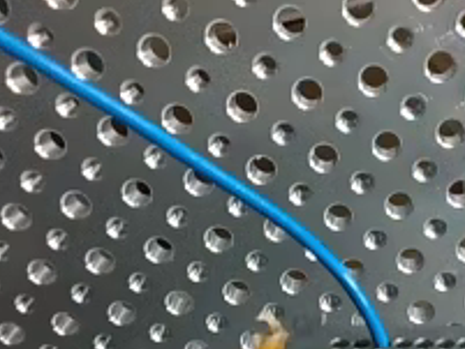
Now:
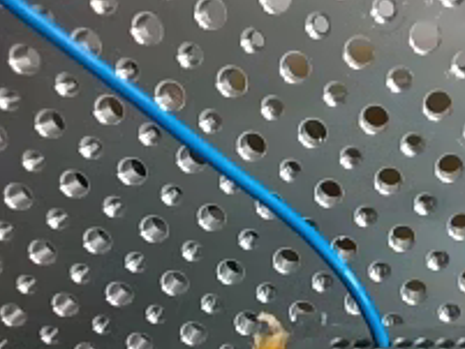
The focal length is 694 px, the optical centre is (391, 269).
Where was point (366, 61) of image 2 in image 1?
out of view
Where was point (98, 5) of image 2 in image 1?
out of view
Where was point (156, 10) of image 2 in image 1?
out of view
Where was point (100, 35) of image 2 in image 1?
out of view
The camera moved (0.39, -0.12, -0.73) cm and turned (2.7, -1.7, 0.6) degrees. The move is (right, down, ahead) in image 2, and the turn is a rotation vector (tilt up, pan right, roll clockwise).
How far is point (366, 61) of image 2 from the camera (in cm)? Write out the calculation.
Match in image 1: out of view, so can't triangulate
Estimated depth ≈ 21.1 cm
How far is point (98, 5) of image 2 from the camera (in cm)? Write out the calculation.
Match in image 1: out of view, so can't triangulate
Estimated depth ≈ 20.6 cm
